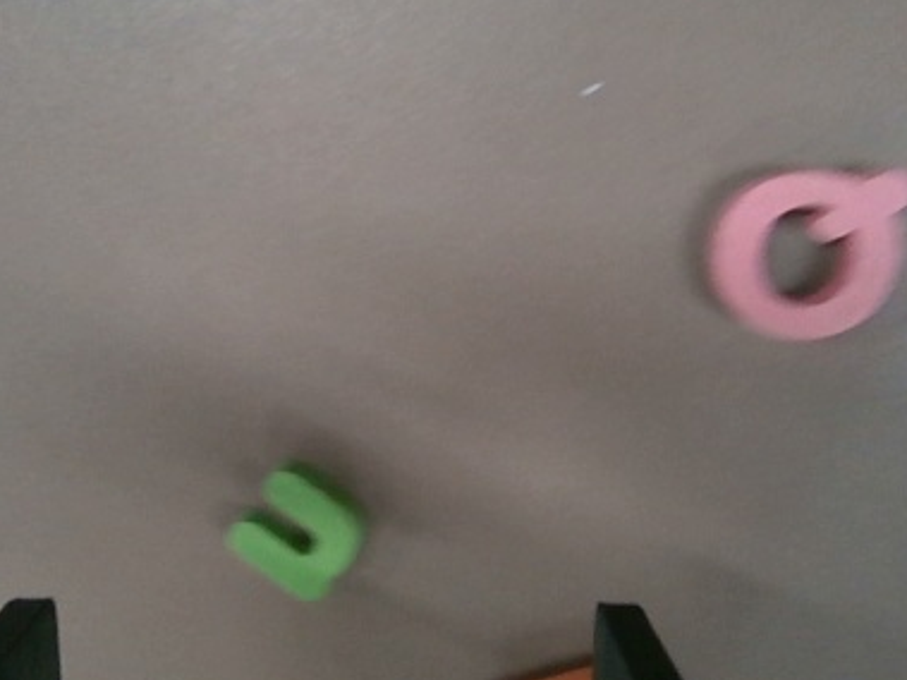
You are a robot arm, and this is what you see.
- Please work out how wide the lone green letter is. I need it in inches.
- About 0.9 inches.
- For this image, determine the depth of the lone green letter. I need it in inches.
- About 8.1 inches.
